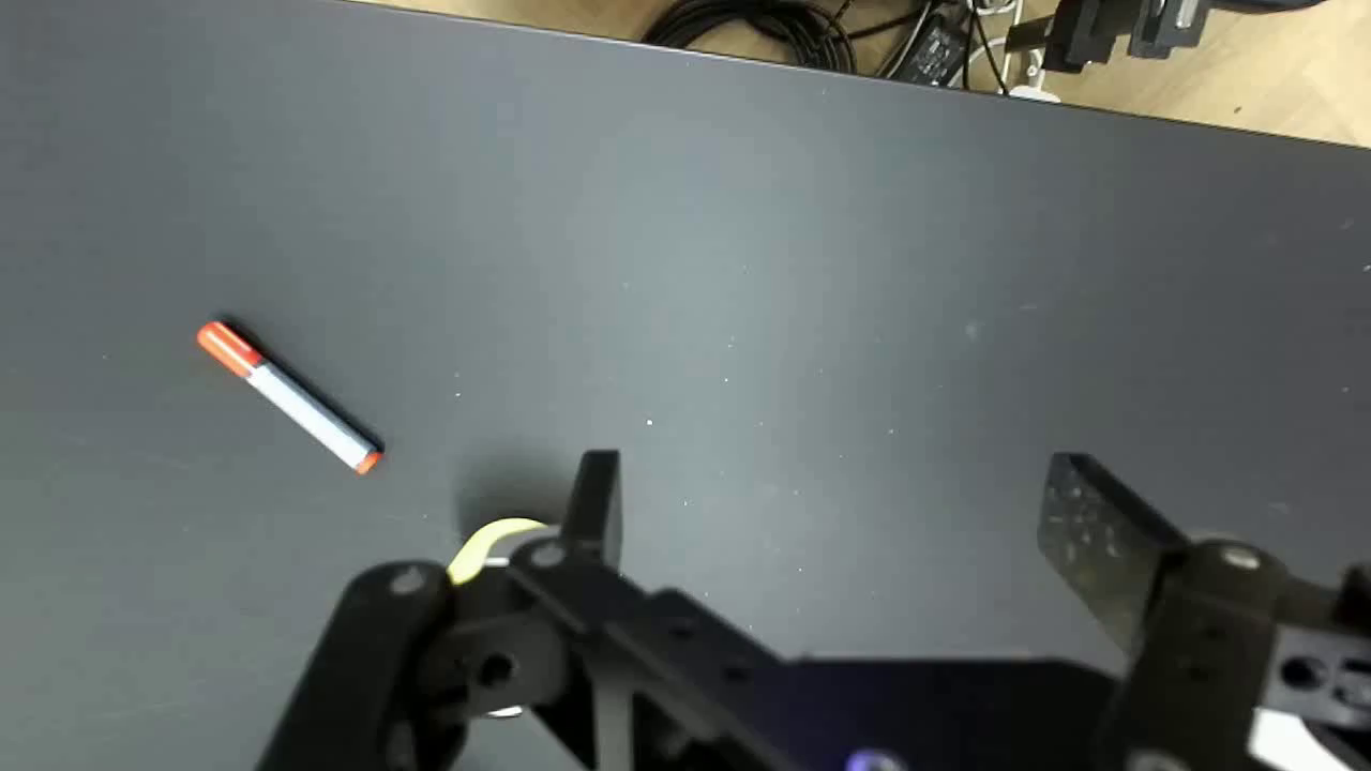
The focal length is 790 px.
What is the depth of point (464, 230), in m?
0.45
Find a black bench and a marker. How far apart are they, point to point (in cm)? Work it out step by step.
Black bench: pixel (803, 267), depth ~ 43.8 cm
Marker: pixel (291, 399), depth ~ 49.1 cm
Difference in the image plane ~ 32.1 cm
Depth difference = 49.1 - 43.8 = 5.3 cm
Distance = sqrt(difference in the image plane**2 + depth difference**2) = sqrt(32.1**2 + 5.3**2) = 32.5 cm
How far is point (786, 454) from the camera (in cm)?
48.5
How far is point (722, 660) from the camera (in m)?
0.09
